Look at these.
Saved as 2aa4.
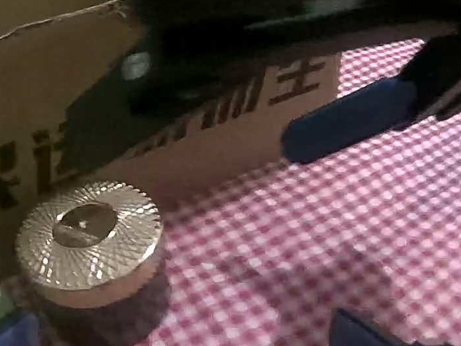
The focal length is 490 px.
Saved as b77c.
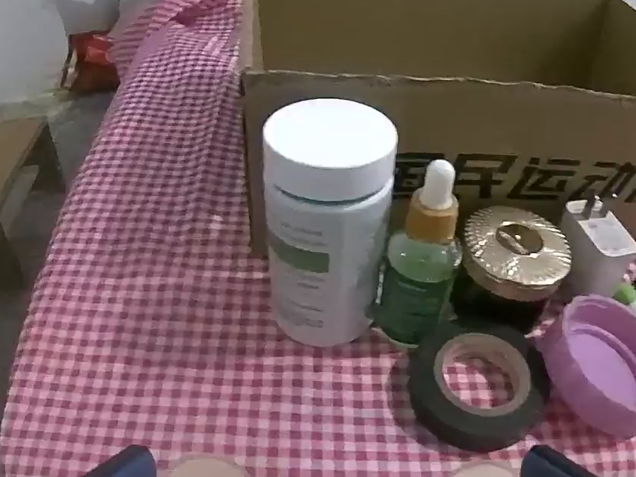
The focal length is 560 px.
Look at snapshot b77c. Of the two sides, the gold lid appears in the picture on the right.
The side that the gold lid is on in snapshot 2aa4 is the left.
